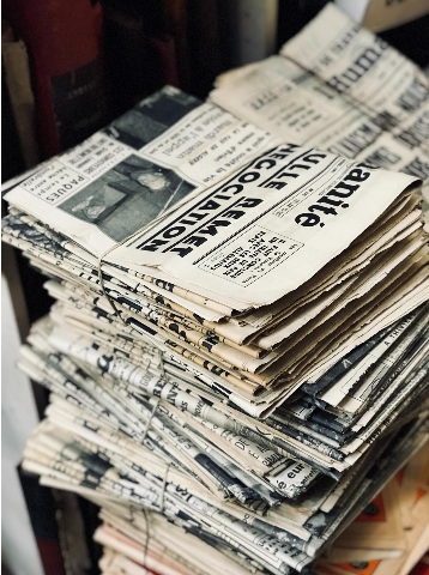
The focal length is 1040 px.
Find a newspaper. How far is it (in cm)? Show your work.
Location: (310, 114)
Opposite edges: (222, 76), (423, 162)
Apparent size = sqrt((423 - 222)**2 + (162 - 76)**2) = 219 px
Actual size ~ 25.0 cm
Distance from the camera = focal length * actual size / apparent size = 1040 * 25.0 / 219 = 118.7 cm
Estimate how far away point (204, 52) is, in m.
1.20
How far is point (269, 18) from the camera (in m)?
1.20
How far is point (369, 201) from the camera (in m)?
0.94
